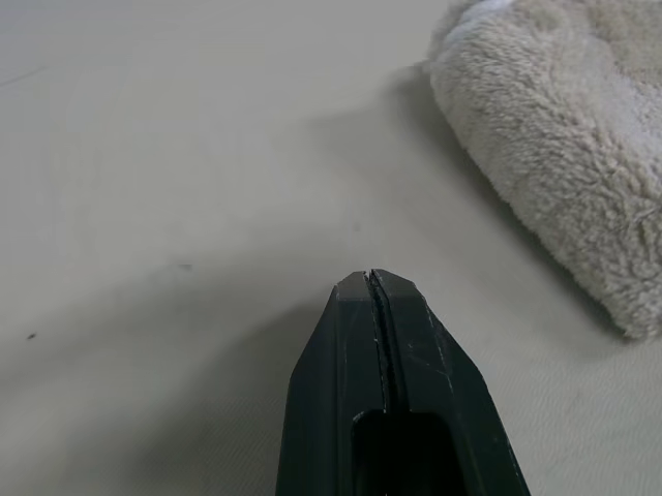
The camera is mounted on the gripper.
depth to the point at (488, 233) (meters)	0.119
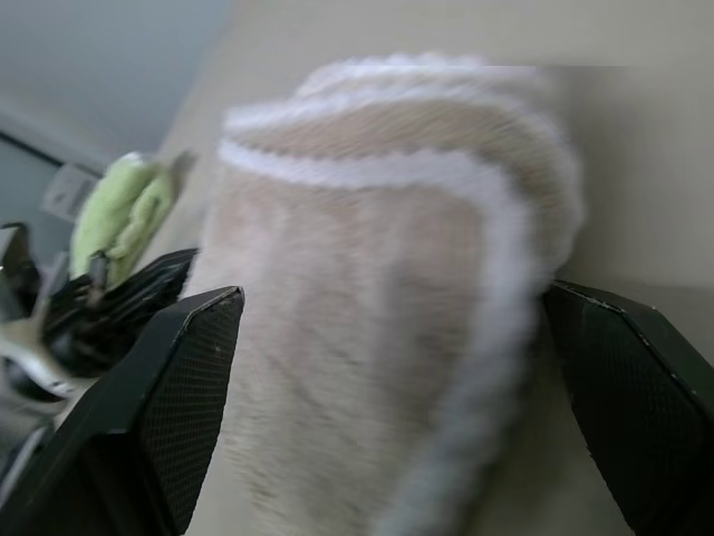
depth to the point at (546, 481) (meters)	0.080
